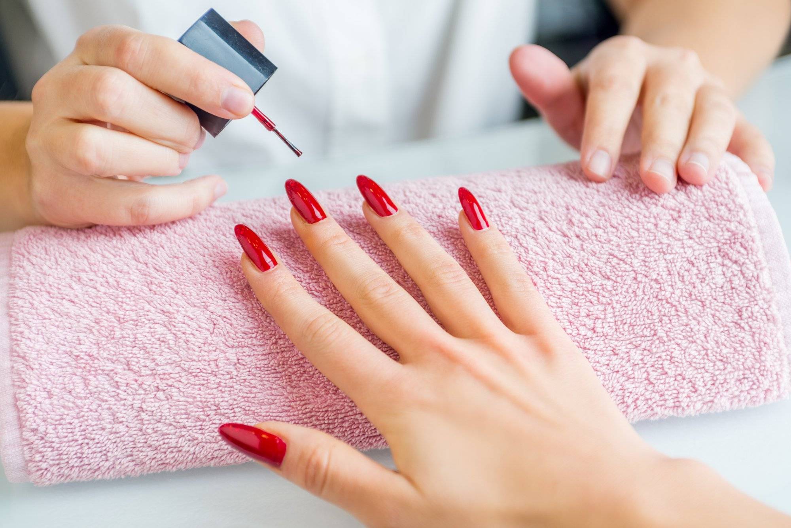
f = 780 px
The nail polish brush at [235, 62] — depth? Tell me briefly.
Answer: 24.2 cm or so.
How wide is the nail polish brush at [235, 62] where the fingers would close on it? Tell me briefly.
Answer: 2.8 cm
